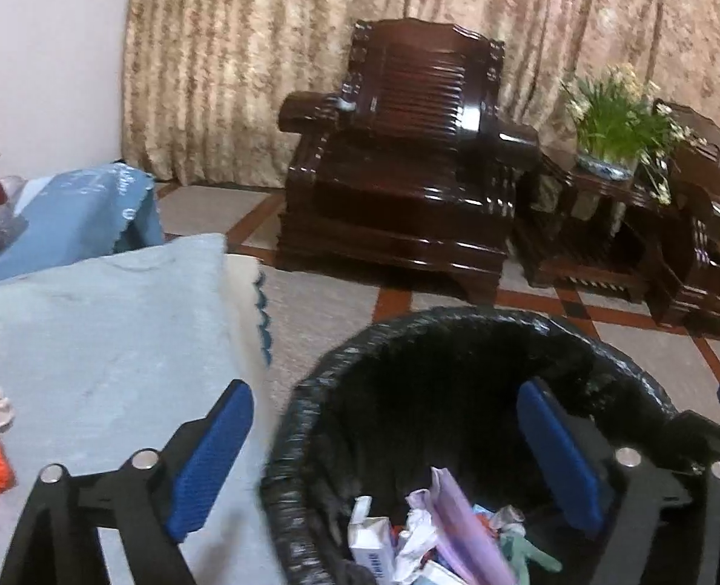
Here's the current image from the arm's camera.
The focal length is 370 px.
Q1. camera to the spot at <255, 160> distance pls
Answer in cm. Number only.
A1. 198.1

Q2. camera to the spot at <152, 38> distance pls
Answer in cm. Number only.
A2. 159.1

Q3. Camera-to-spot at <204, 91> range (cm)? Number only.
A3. 176.9

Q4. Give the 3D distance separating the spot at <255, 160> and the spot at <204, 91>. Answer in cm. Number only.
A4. 53.3

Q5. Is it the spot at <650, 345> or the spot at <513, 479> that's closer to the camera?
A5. spot at <513, 479>

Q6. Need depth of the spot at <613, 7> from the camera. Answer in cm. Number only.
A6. 109.8

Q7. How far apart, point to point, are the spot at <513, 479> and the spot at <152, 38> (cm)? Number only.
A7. 257.8

